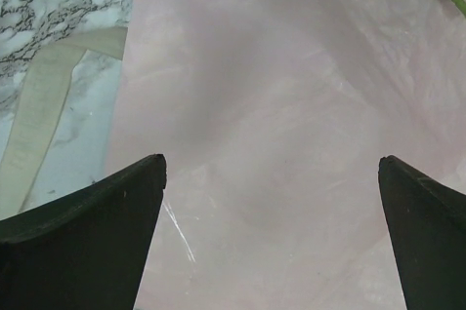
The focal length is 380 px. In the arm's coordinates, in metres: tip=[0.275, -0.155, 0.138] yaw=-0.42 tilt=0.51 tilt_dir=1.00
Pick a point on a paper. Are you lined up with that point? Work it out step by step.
Paper: at (294, 57)
Where the gripper would land: (263, 77)
Offset right in the picture ≈ 0.021 m
Offset up in the picture ≈ 0.014 m
Picture right, in the arm's axes = (cos(yaw), sin(yaw)) = (cos(-0.42), sin(-0.42)) = (0.913, -0.408)
Picture up, in the arm's axes = (-sin(yaw), cos(yaw)) = (0.408, 0.913)
Move = offset right × picture right + offset up × picture up = 0.021 × (0.913, -0.408) + 0.014 × (0.408, 0.913) = (0.025, 0.004) m
Goal = tip + move = (0.275, -0.155) + (0.025, 0.004) = (0.300, -0.151) m
Length of the move = √(0.025² + 0.004²) = 0.025 m
Lined up (within 0.02 m)? 0.025 ≥ 0.02, so no
